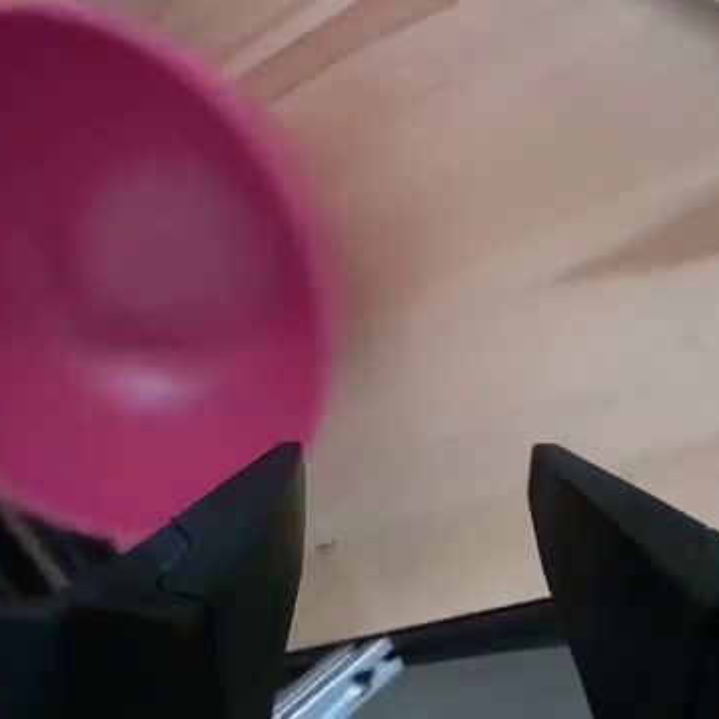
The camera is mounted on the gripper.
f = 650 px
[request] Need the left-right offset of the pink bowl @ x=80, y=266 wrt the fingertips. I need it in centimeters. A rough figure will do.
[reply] My estimate is 12 cm left.
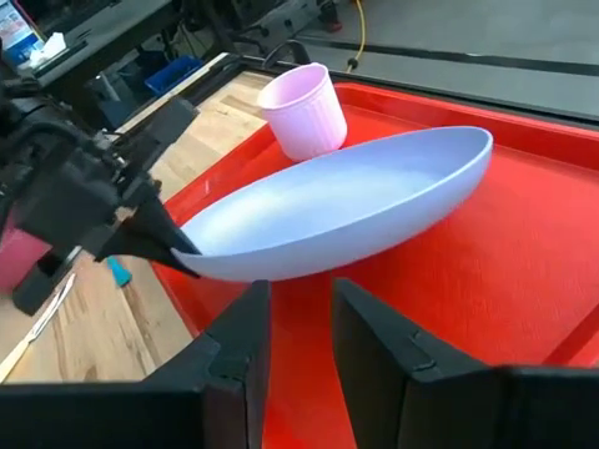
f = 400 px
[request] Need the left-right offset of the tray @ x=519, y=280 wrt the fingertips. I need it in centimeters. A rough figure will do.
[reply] My estimate is 17 cm right.
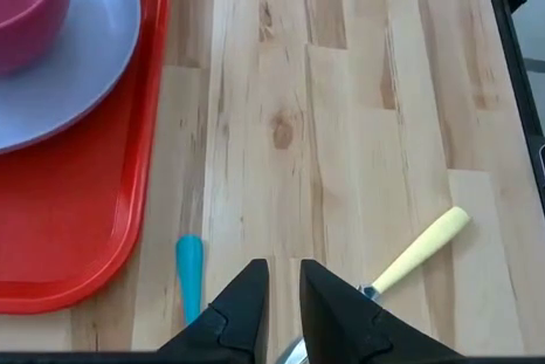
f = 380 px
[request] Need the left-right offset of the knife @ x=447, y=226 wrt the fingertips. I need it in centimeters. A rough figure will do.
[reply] My estimate is 15 cm right.
